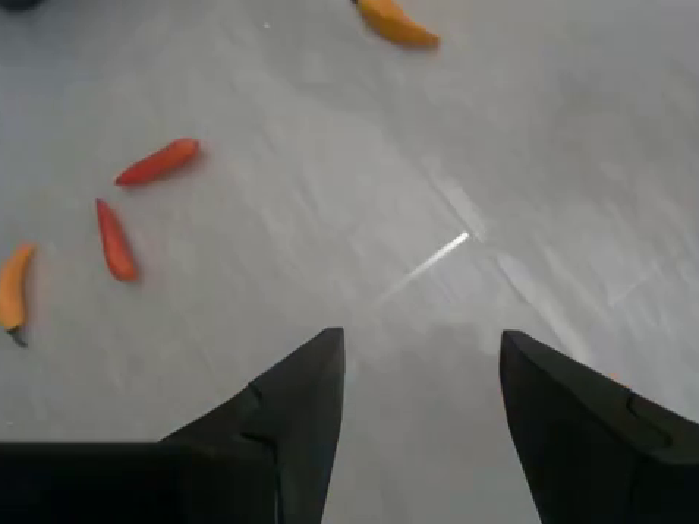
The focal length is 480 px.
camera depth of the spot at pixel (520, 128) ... 262 mm
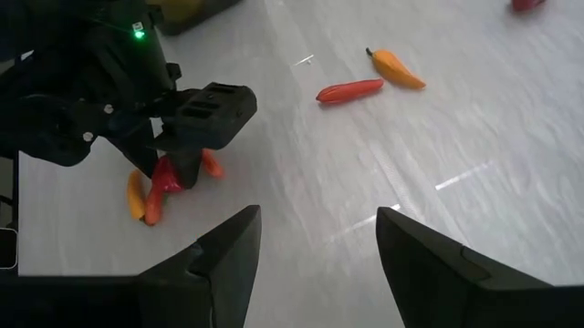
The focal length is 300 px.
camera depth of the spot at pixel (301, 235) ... 239 mm
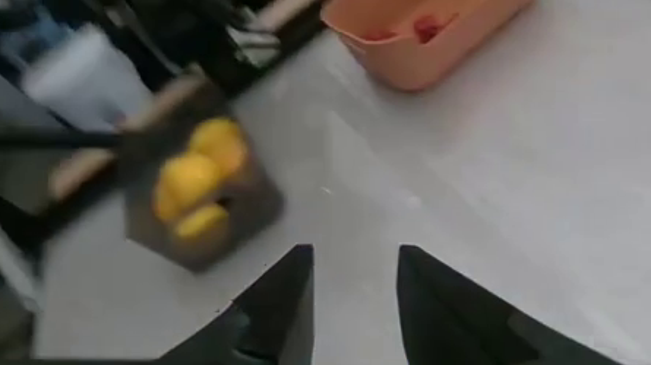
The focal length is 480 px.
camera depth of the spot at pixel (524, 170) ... 370 mm
